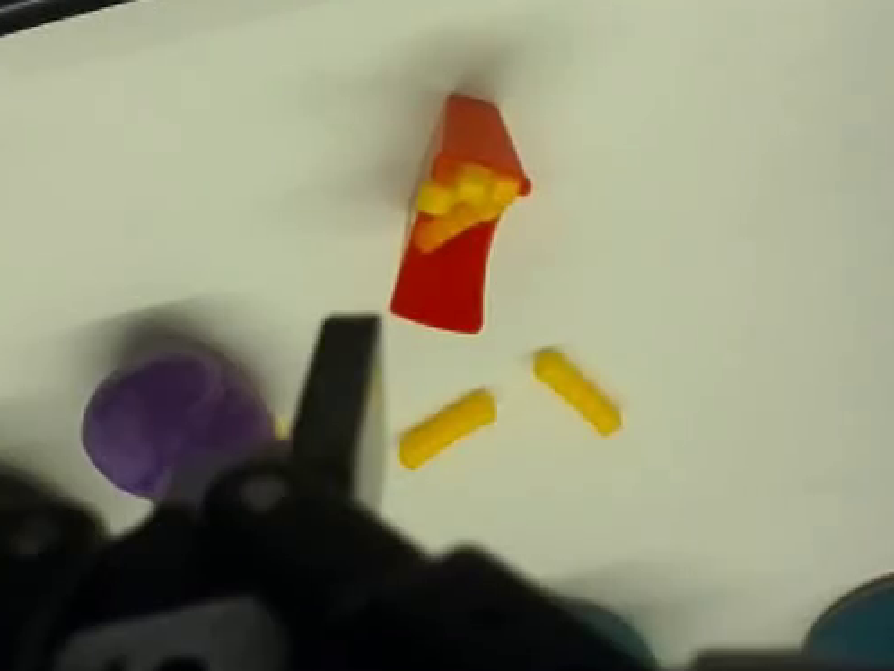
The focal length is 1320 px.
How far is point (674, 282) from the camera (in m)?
0.589
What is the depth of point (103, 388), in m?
0.564
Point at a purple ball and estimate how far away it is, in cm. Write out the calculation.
Position in the image: (176, 417)
Endpoints: (90, 456), (246, 383)
Size in pixels = √((246 − 90)² + (456 − 383)²) = 172 px
True size ≈ 7.1 cm
Distance from the camera = focal length × true size ÷ size in pixels = 1320 × 7.1 ÷ 172 = 54.5 cm
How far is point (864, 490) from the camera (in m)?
0.660
